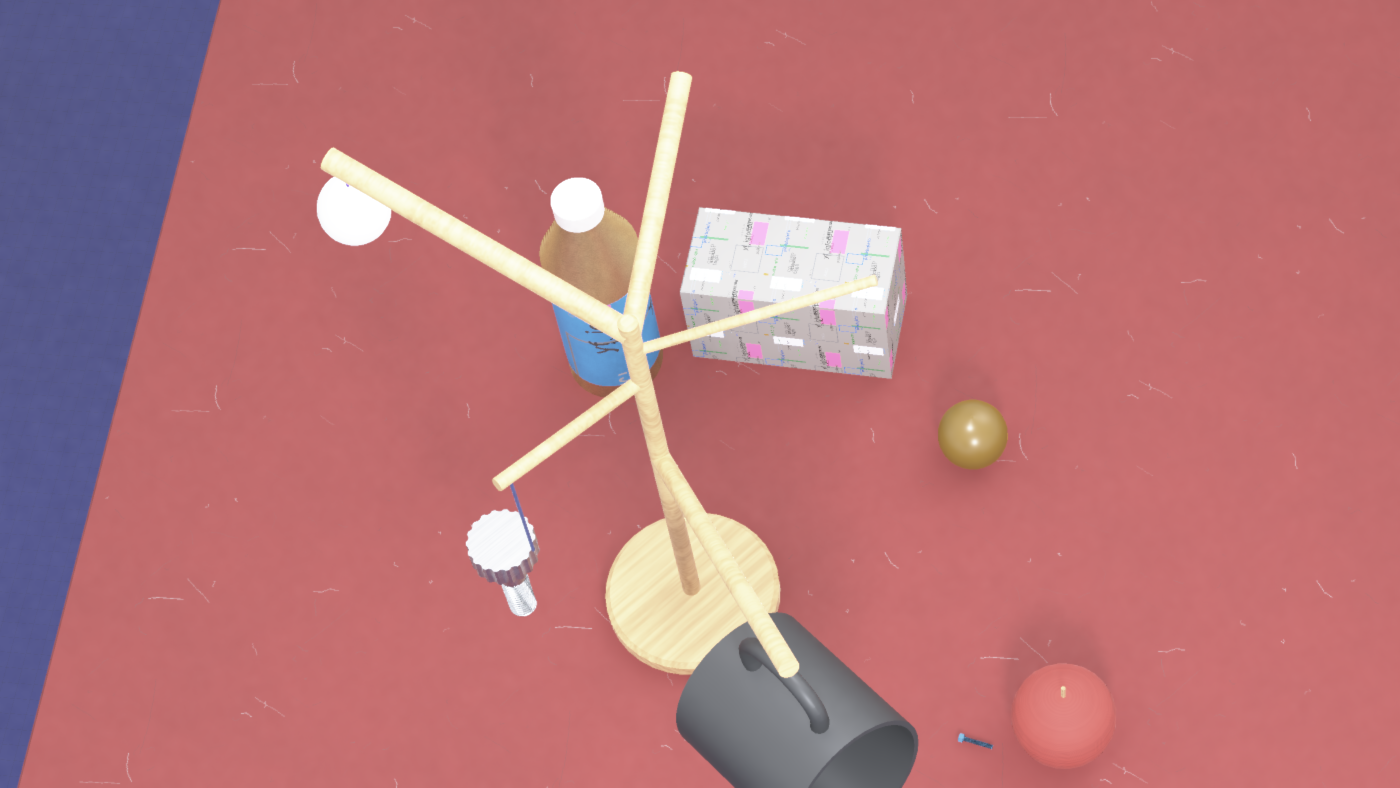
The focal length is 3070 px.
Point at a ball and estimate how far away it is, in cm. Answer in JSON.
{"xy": [350, 214], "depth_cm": 163.4}
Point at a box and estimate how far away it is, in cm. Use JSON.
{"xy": [788, 268], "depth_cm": 188.5}
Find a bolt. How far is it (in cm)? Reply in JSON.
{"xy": [505, 556], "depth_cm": 167.8}
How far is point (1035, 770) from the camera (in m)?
1.786
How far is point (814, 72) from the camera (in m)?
2.055
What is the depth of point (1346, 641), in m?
1.806
